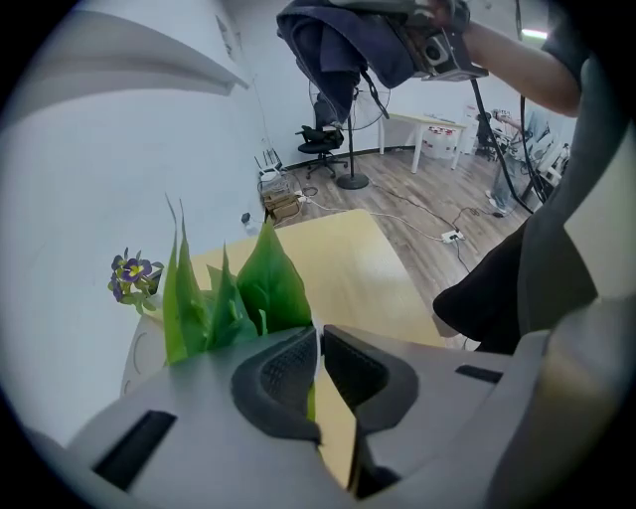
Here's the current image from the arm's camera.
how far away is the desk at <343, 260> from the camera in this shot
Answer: Approximately 26.3 centimeters.
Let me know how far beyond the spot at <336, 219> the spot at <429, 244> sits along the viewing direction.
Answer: Estimated 74.6 centimeters.
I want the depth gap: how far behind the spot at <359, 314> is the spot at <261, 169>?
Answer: That's about 133.1 centimeters.
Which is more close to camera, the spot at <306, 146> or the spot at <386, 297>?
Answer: The spot at <386, 297> is closer.
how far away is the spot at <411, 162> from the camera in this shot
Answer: I'd estimate 195.8 centimeters.
